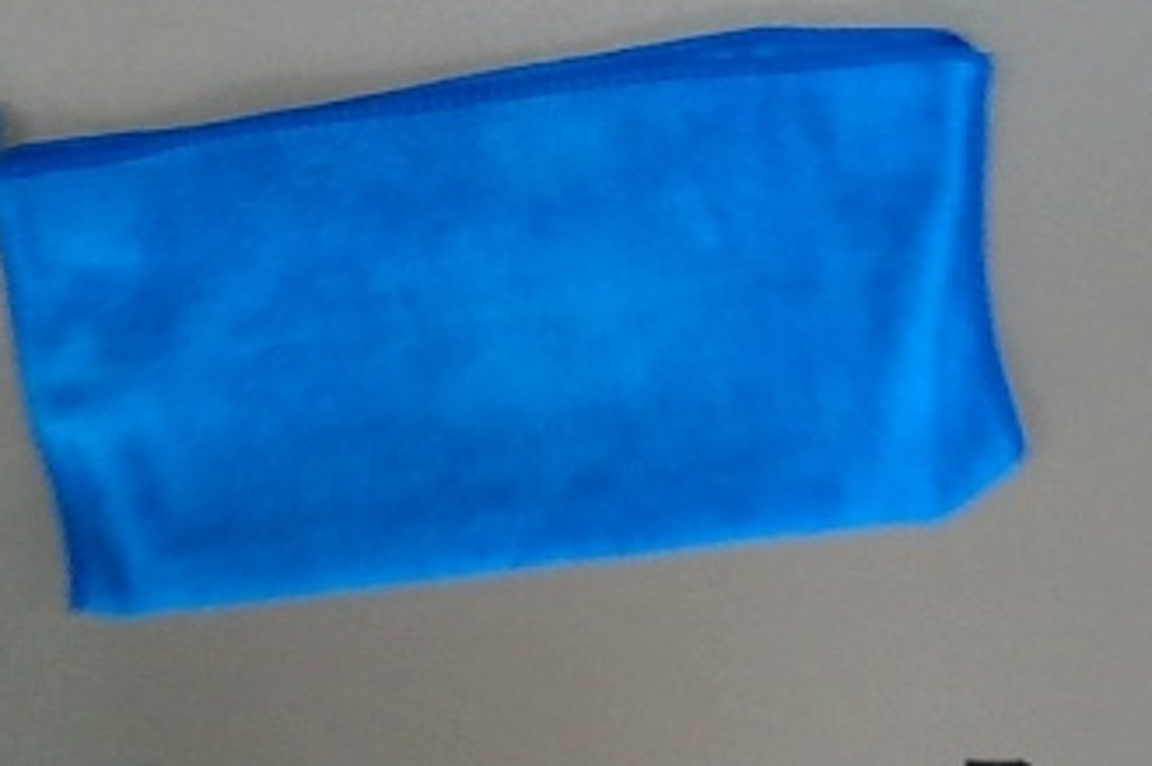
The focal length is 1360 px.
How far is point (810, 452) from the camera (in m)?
0.401
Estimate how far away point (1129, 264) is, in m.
0.392
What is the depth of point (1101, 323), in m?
0.396
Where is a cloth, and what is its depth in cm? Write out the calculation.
Location: (649, 299)
Endpoints: (20, 361), (982, 271)
Span in the image = √((982 − 20)² + (361 − 271)²) = 966 px
True span ≈ 27.8 cm
Distance = focal length × true span ÷ span in the image = 1360 × 27.8 ÷ 966 = 39.1 cm
